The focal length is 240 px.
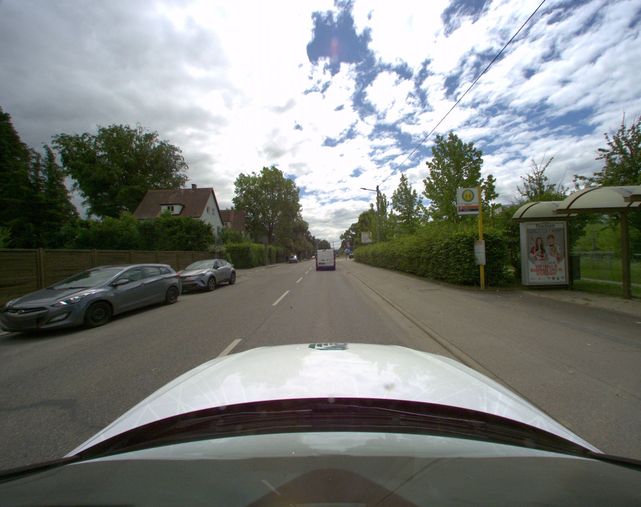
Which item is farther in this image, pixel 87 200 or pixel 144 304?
pixel 87 200

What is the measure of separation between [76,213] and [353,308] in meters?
29.4

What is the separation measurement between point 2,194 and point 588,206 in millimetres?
39517

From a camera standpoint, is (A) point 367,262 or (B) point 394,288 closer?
(B) point 394,288

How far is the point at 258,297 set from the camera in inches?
336

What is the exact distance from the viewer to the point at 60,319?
529cm

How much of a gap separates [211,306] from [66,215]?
25.6 metres

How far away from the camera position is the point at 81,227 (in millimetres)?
21575

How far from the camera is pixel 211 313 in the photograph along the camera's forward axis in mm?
6585

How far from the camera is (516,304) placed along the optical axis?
19.6 ft

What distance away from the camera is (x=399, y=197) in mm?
21109

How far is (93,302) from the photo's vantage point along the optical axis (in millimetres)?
5760

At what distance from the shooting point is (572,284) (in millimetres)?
7710

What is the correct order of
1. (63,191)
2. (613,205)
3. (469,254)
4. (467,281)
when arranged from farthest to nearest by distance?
(63,191) → (467,281) → (469,254) → (613,205)

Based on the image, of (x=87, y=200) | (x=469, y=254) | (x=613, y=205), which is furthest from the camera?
(x=87, y=200)

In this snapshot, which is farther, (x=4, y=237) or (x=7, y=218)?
(x=7, y=218)

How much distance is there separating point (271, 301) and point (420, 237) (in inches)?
332

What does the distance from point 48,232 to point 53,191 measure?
399 centimetres

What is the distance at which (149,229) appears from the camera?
65.7ft

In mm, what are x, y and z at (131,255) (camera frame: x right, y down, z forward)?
(-9843, 188, 12215)

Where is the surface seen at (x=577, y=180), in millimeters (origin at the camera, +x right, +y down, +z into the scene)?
(12159, -3414, 11546)

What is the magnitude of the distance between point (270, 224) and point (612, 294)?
197ft

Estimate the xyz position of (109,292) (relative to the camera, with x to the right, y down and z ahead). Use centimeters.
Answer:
(-562, 105, 625)
